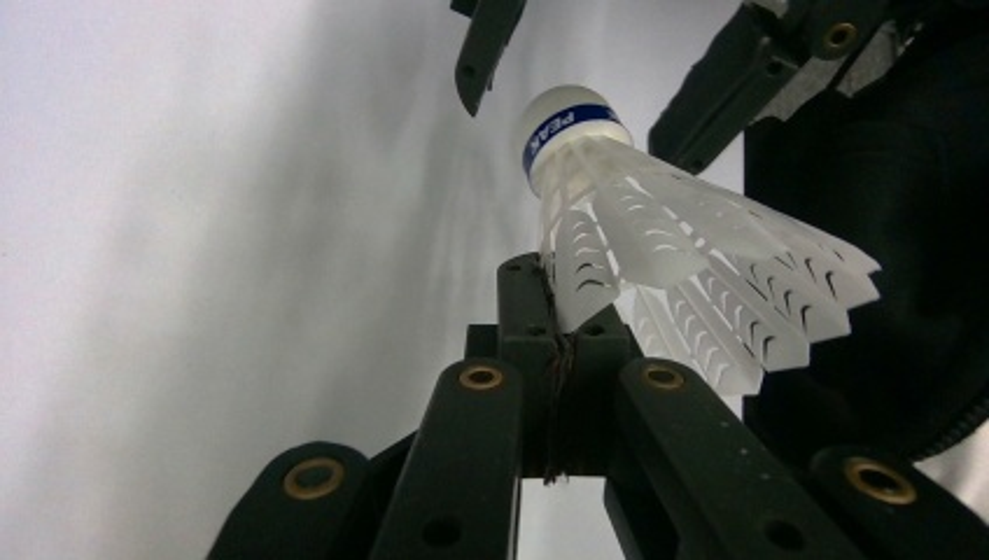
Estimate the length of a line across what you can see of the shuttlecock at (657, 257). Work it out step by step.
Real size ~ 5.6 cm
Endpoints: (529, 182), (810, 348)
Size in pixels = sqrt((810 - 529)**2 + (348 - 182)**2) = 326 px
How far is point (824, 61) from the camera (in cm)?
10.7
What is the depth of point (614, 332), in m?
0.09
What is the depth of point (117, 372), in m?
0.16
